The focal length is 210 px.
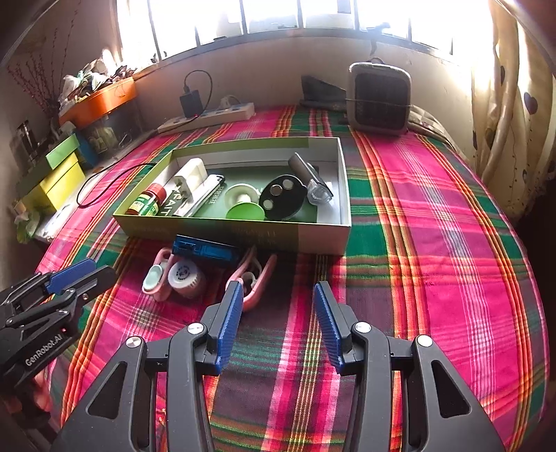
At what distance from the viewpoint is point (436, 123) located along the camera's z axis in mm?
351

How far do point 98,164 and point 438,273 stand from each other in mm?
771

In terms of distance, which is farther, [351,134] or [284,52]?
[284,52]

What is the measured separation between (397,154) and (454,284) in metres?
0.221

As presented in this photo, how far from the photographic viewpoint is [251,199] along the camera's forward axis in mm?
193

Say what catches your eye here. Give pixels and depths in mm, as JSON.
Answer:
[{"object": "black disc", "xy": [281, 198], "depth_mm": 193}, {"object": "shallow green box", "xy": [229, 232], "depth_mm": 167}, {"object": "white round cap", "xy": [184, 275], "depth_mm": 148}, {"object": "pink clip", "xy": [258, 279], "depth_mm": 143}, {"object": "pink case", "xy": [154, 279], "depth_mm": 146}, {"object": "small heater", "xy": [378, 98], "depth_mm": 275}]

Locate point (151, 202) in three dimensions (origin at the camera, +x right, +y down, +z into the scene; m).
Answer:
(-0.140, -0.035, 0.209)

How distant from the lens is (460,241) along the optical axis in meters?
0.157

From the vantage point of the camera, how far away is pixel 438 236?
0.165 metres

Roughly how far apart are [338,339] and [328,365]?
6.1cm

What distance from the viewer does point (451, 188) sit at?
21.2 centimetres

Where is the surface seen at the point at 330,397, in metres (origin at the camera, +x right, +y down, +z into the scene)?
(0.033, 0.098, 0.098)

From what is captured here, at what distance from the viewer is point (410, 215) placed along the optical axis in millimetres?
187

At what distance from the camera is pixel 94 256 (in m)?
0.199

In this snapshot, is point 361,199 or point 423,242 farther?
point 361,199

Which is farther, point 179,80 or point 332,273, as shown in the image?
point 179,80

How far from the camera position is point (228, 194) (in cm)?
18.8

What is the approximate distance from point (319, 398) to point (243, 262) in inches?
4.21
